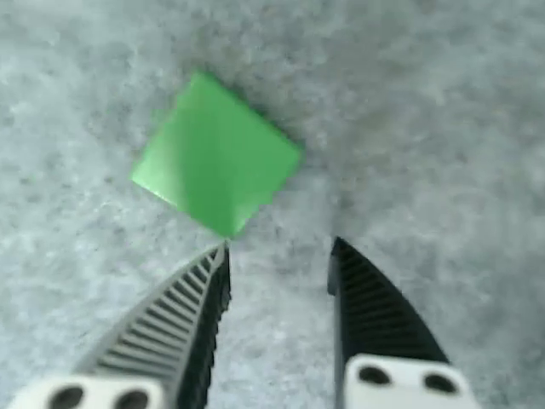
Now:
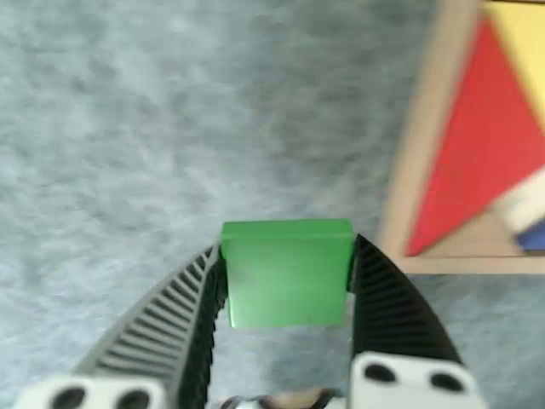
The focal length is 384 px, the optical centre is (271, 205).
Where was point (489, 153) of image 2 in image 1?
out of view
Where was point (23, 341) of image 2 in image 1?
out of view
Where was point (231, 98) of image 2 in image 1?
[472, 287]
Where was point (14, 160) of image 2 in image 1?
[248, 361]
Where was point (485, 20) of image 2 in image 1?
out of view
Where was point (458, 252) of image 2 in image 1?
out of view
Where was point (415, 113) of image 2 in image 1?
out of view
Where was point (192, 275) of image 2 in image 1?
on the gripper
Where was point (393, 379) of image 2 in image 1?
on the gripper
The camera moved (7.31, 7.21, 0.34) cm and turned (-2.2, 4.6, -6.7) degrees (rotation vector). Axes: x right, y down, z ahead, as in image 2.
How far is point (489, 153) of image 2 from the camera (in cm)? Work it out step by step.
Same point in image 1: out of view, so can't triangulate
Depth by eye ≈ 15.0 cm
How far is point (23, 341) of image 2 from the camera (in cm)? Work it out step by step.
Same point in image 1: out of view, so can't triangulate
Depth by eye ≈ 20.0 cm
